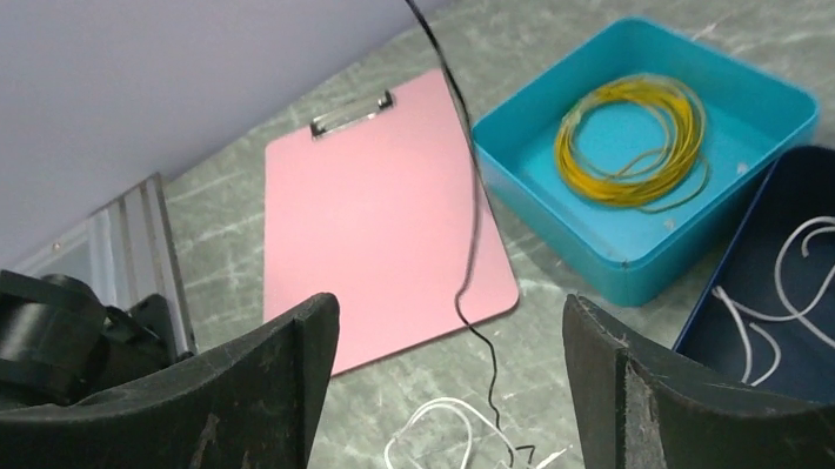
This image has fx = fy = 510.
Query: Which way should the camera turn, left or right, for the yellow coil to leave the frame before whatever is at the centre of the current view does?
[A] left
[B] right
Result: [A]
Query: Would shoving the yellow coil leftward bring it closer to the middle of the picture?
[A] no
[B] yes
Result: [B]
